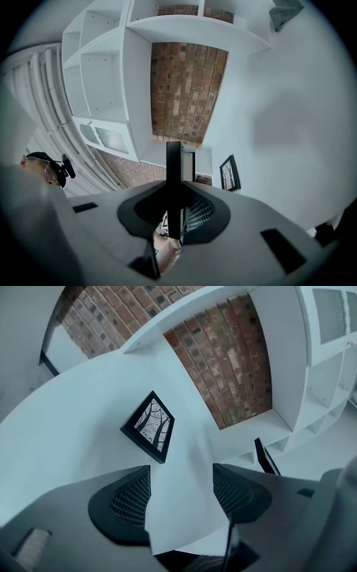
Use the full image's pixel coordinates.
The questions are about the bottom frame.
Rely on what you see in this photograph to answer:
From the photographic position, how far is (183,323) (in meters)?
0.334

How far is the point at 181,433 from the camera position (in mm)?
354

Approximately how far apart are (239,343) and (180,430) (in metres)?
0.522

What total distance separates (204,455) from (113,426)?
0.426 metres

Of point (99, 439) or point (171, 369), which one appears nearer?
point (99, 439)

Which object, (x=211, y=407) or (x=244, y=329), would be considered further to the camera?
(x=211, y=407)

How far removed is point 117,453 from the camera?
0.144 meters

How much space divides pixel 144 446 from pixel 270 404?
89.8cm

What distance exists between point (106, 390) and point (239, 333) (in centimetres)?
60.8

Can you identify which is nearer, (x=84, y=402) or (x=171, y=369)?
(x=84, y=402)

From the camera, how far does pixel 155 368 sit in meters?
0.352

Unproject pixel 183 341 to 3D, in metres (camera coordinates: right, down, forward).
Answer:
(0.024, -0.423, 0.396)

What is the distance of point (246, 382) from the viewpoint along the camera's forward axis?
525mm

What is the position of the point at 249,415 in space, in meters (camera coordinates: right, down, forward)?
(0.562, -0.094, 0.717)

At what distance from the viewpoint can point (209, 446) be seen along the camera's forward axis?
24.84 inches

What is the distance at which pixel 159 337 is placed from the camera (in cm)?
33.3

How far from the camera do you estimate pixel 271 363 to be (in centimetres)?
34.8
